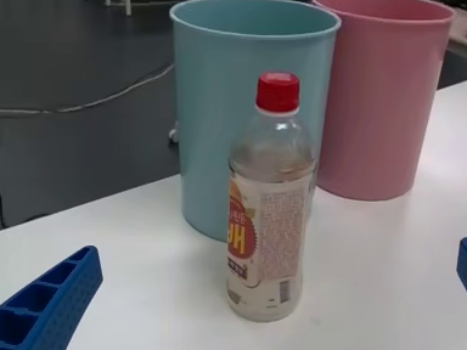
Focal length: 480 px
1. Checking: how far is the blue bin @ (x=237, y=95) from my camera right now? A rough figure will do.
approximately 41 cm
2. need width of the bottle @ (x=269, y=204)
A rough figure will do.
approximately 7 cm
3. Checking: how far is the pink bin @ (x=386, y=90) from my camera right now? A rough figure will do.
approximately 51 cm
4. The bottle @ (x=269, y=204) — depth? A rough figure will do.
approximately 35 cm
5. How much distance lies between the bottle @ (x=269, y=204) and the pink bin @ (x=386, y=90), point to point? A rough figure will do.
approximately 22 cm
